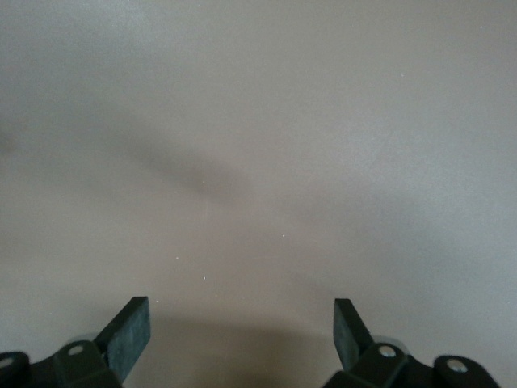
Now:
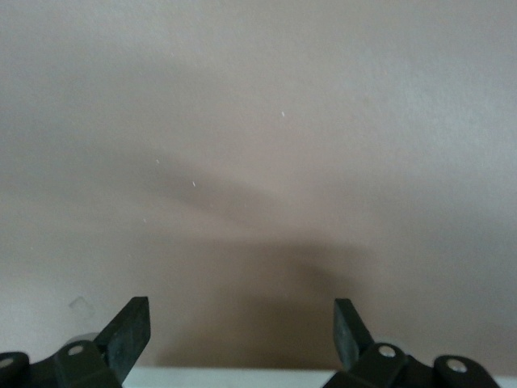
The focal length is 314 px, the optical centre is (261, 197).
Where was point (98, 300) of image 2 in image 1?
hidden
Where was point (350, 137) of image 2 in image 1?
[332, 257]
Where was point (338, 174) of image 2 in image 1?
[320, 283]
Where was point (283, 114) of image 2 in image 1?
[283, 235]
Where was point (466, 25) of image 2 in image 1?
[422, 193]
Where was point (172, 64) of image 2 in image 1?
[202, 189]
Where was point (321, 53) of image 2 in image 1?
[317, 197]
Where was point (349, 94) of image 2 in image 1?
[335, 228]
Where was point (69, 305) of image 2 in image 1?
hidden
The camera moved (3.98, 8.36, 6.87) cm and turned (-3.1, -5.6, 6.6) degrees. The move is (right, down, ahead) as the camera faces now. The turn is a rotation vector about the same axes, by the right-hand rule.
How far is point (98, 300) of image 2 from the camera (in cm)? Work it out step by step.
Same point in image 1: hidden, so can't triangulate
Depth by eye ≈ 31.6 cm
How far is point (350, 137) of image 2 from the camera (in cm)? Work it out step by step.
Same point in image 1: (332, 257)
Lens distortion: small
With the camera's turn undone = (332, 257) rotated by (3.1, 5.6, -6.6) degrees = (370, 231)
Disparity in y = 231 − 137 = 94 px
Pixels from centre = 231 − 197 = 34 px
Depth = (focal length × move down − pixels from centre × move ahead) / disparity = (314 × 8.36 − 34 × 6.87) / 94 = (2625.04 − 233.58) / 94 = 2391.46 / 94 = 25.4 cm
